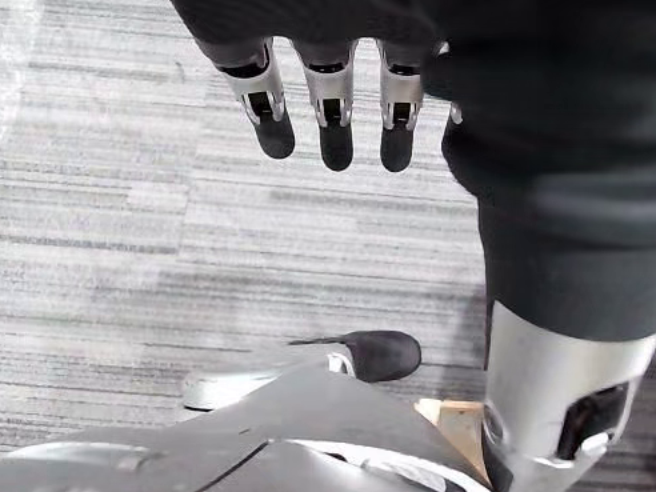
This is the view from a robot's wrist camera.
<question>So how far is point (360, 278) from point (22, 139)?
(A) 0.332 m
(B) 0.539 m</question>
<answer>B</answer>
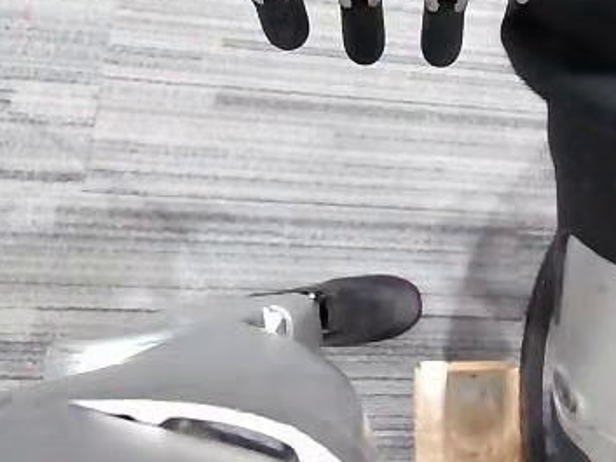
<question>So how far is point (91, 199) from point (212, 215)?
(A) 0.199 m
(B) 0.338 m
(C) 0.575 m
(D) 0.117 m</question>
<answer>D</answer>
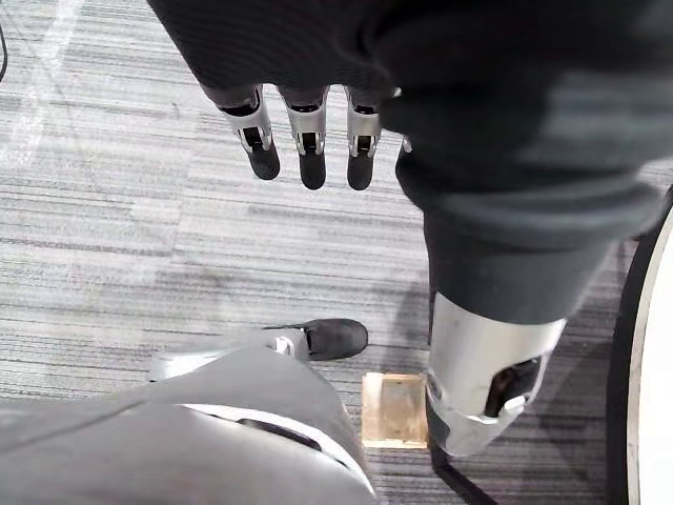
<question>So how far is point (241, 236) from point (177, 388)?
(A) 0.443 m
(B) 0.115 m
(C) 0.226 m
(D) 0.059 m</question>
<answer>A</answer>
